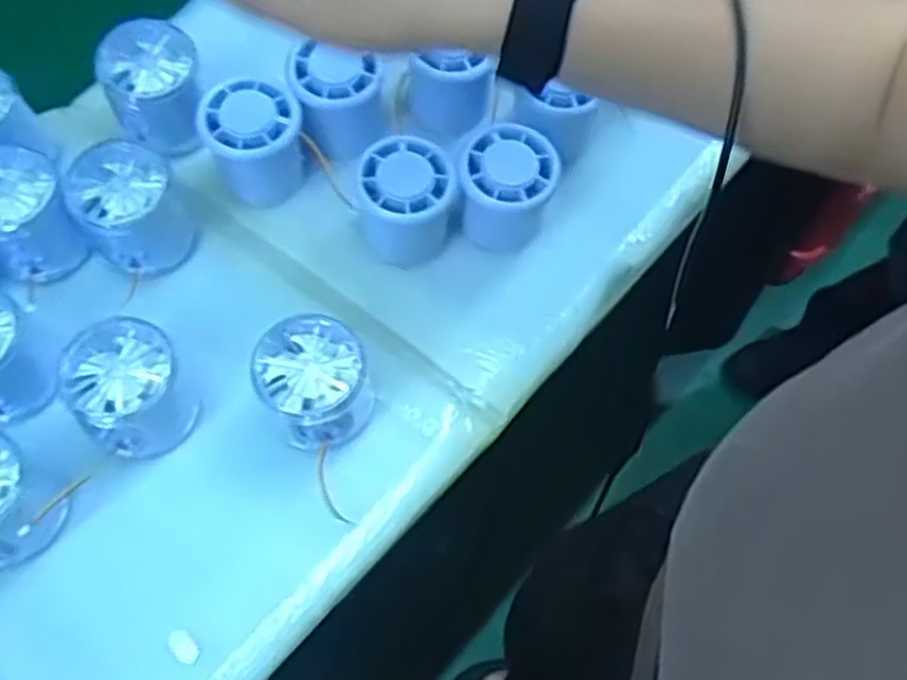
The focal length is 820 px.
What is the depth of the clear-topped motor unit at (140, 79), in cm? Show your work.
Edge pixels: (165, 20), (166, 156)
Actual size ≈ 8.1 cm
Size in pixels = √((166 − 165)² + (156 − 20)²) = 136 px
Depth = focal length × actual size / size in pixels = 820 × 8.1 / 136 = 48.8 cm
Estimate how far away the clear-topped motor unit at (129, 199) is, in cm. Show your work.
Edge pixels: (98, 142), (157, 275)
Actual size ≈ 8.2 cm
Size in pixels = √((157 − 98)² + (275 − 142)²) = 145 px
Depth = focal length × actual size / size in pixels = 820 × 8.2 / 145 = 46.4 cm
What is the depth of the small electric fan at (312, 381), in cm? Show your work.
Edge pixels: (312, 313), (312, 451)
Actual size ≈ 7.3 cm
Size in pixels = 451 − 313 = 138 px
Depth = focal length × actual size / size in pixels = 820 × 7.3 / 138 = 43.4 cm
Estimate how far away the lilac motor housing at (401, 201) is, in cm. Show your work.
Edge pixels: (406, 135), (406, 268)
Actual size ≈ 7.7 cm
Size in pixels = 268 − 135 = 133 px
Depth = focal length × actual size / size in pixels = 820 × 7.7 / 133 = 47.5 cm
